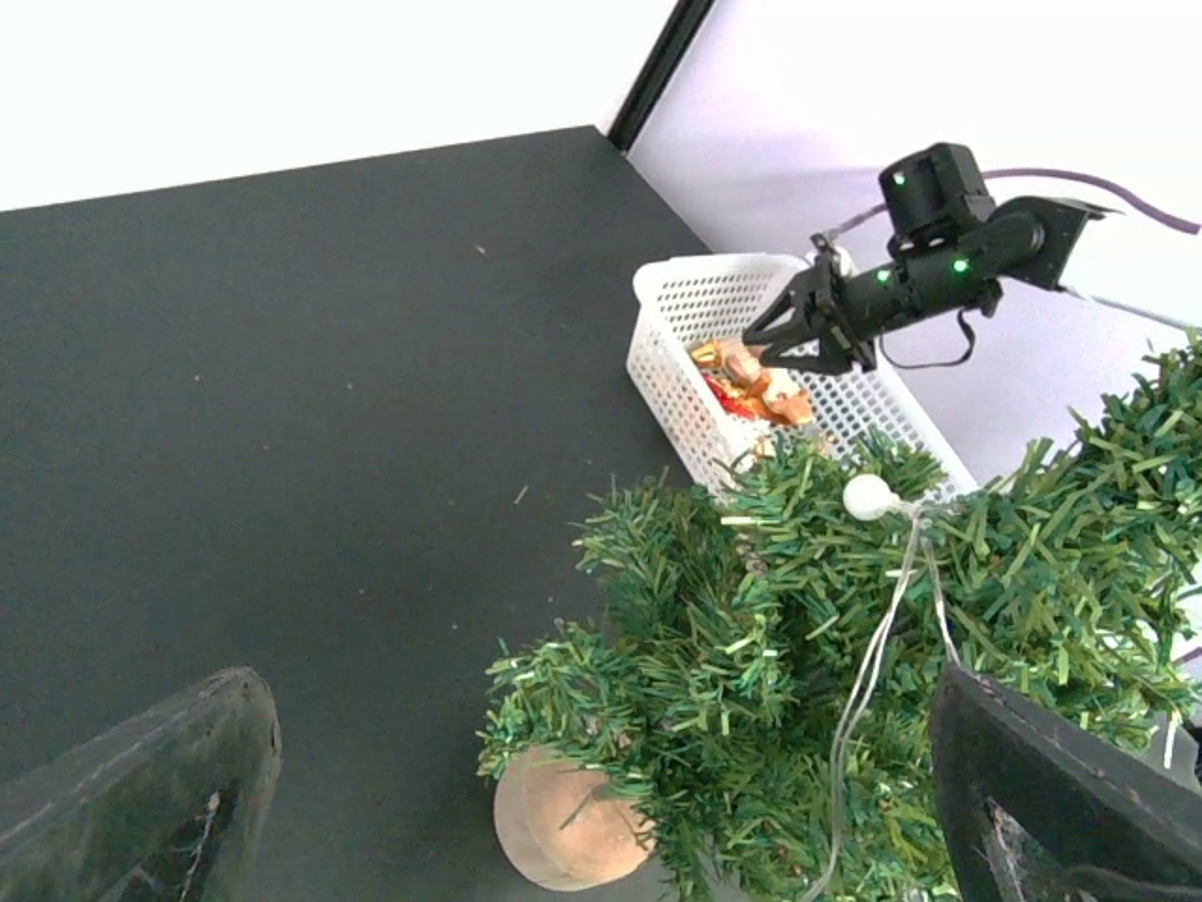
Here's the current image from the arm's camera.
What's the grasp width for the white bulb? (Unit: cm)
Just about 1.5 cm.
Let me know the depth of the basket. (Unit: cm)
The basket sits about 73.3 cm away.
